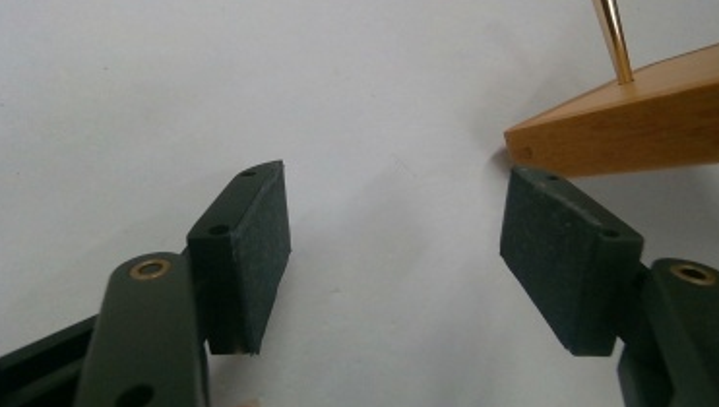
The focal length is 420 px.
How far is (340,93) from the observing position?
156mm

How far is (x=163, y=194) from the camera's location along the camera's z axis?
119 millimetres

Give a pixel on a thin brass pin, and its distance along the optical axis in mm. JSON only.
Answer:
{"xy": [611, 26], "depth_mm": 173}

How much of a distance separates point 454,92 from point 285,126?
0.07 m

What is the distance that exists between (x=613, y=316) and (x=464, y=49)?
5.92 inches

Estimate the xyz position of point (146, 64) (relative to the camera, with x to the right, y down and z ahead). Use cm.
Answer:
(-7.0, -4.6, 13.9)

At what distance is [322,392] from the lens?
104mm

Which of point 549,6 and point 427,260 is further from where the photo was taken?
point 549,6

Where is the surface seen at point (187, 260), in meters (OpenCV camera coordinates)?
(-0.027, 0.009, 0.066)

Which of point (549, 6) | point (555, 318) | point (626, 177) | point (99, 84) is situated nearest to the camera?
point (555, 318)

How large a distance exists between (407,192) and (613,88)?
0.10 metres

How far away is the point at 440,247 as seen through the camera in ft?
0.44

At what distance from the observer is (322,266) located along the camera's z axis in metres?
0.12

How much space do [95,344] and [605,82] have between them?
0.23m

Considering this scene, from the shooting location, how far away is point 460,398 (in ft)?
0.37

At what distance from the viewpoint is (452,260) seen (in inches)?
5.22

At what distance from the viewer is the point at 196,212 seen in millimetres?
119

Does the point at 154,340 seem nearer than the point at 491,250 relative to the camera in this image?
Yes
